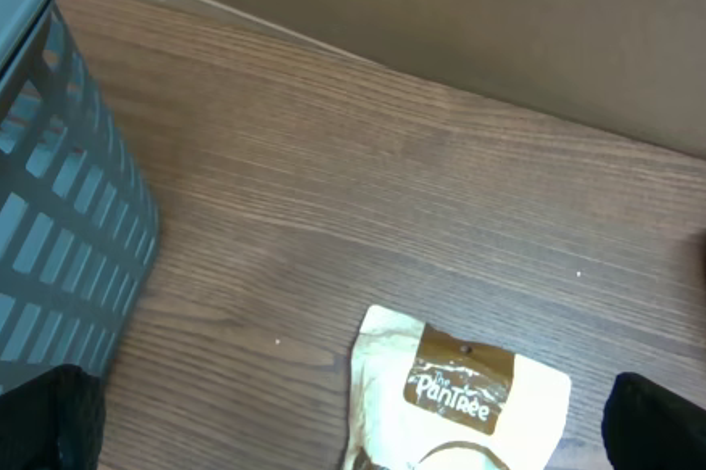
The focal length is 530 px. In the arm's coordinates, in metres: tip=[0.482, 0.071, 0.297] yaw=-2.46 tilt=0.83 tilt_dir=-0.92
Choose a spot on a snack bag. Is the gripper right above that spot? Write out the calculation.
Snack bag: at (460, 404)
Going straight down, the gripper lands at: (332, 413)
Gap right in the image ≈ 0.087 m
Gap up in the image ≈ 0.005 m
Image right, in the arm's axes = (cos(yaw), sin(yaw)) = (cos(-2.46), sin(-2.46)) = (-0.777, -0.630)
Image up, in the arm's axes = (-sin(yaw), cos(yaw)) = (0.630, -0.777)
Move = gap right × image right + gap up × image up = 0.087 × (-0.777, -0.630) + 0.005 × (0.630, -0.777) = (-0.064, -0.059) m
Goal = tip + move = (0.482, 0.071) + (-0.064, -0.059) = (0.418, 0.012) m
Distance to move = √((-0.064)² + (-0.059)²) = 0.087 m
Lined up (within 0.02 m)? 0.087 ≥ 0.02, so no
